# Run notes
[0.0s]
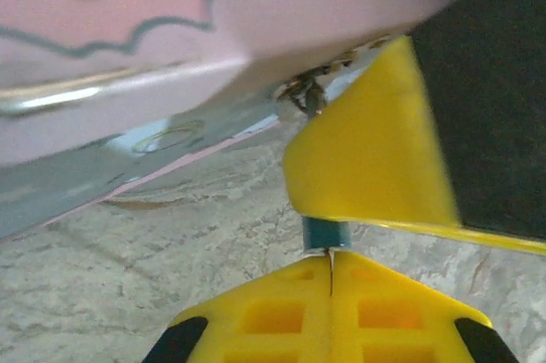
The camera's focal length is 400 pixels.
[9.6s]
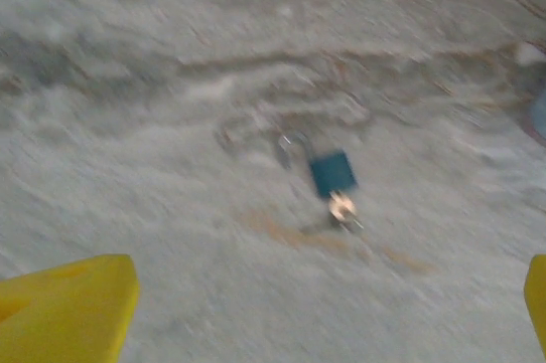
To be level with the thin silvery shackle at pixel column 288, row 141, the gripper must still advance 16 cm.
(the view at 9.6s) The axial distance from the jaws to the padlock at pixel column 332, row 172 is 14 cm.
